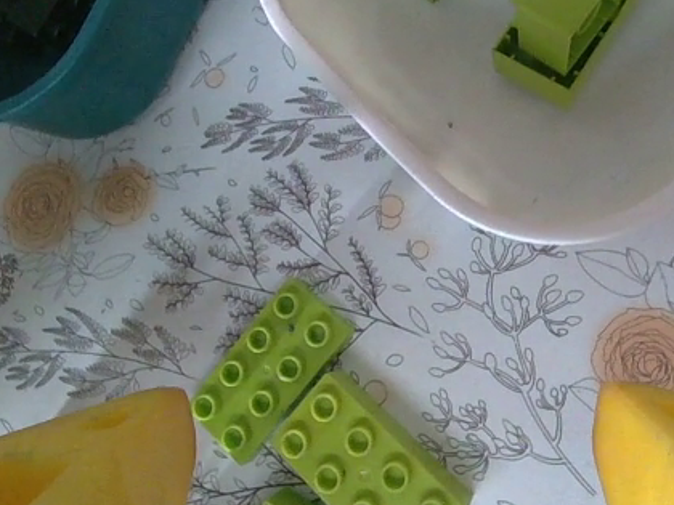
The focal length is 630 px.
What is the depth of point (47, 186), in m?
0.282
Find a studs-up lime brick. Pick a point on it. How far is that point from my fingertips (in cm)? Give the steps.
Where the fingertips would meet: at (394, 417), depth ≈ 9.3 cm
Studs-up lime brick: at (297, 332), depth ≈ 23.1 cm
Ahead = object depth − fingertip depth = 23.1 − 9.3 = 13.8 cm
Right of the fingertips ≈ -3.4 cm
Down from the fingertips ≈ 2.1 cm
Total distance = √(ahead² + right² + down²) = √(13.8² + (-3.4)² + 2.1²) = 14.4 cm
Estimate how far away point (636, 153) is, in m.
0.224
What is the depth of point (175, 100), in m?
0.276
